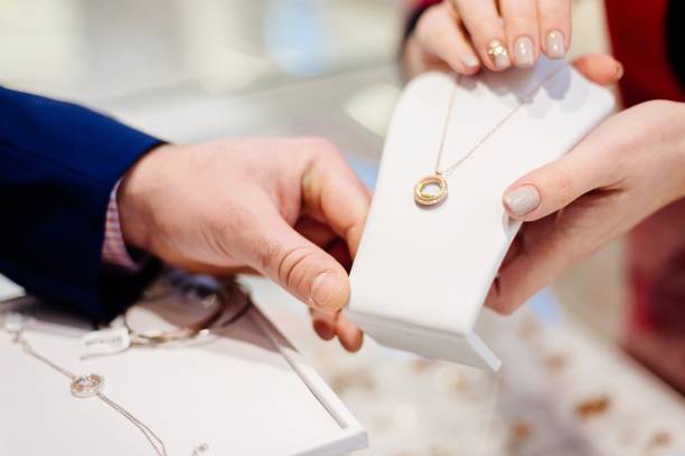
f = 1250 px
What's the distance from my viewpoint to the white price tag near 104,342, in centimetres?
Around 56.6 cm.
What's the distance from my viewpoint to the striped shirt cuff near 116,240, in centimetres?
Around 61.3 cm.
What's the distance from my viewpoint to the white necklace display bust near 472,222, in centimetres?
Around 52.5 cm.
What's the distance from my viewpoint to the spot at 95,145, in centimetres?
Around 60.2 cm.
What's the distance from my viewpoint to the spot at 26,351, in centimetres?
Around 56.4 cm.
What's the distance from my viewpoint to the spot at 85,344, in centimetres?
Around 56.7 cm.
